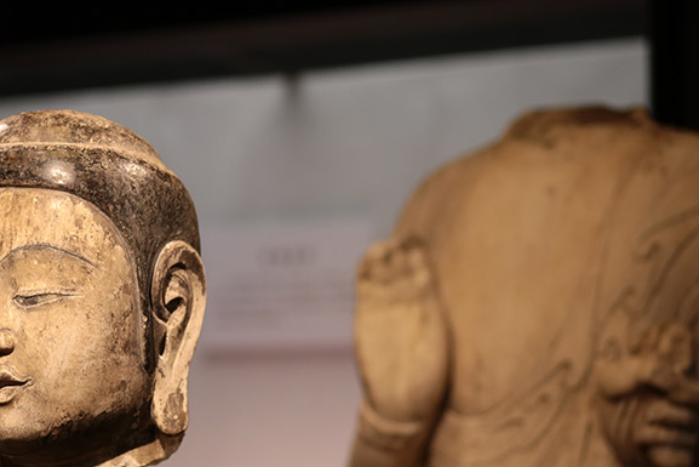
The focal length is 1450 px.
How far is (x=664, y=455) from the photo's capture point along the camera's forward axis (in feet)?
9.53

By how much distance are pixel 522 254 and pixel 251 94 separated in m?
2.30

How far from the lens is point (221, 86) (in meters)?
5.51

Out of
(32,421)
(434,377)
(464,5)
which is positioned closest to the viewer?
(32,421)

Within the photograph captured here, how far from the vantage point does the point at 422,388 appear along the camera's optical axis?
3250 millimetres

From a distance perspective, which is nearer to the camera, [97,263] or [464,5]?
[97,263]

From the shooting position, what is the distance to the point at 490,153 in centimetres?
362

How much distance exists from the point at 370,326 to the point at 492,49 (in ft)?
6.83

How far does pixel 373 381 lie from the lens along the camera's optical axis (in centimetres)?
323

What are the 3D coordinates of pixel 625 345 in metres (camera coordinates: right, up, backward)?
(0.60, -0.24, -3.17)

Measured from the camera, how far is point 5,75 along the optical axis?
5543 mm

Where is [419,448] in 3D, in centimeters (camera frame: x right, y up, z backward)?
(16, -49, -332)

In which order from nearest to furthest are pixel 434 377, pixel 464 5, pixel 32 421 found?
pixel 32 421, pixel 434 377, pixel 464 5

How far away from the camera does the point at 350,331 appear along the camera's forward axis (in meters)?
5.19

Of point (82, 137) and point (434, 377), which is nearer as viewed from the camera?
point (82, 137)

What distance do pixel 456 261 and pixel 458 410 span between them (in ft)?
1.17

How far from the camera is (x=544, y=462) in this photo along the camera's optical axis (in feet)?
10.7

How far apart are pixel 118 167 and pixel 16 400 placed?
0.38 metres

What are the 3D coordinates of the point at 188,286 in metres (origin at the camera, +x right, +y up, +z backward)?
(-0.26, -0.08, -2.30)

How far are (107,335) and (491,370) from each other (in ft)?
4.55

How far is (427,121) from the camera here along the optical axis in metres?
5.25

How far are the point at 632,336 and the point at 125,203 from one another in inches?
50.6

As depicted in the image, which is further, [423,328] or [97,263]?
[423,328]
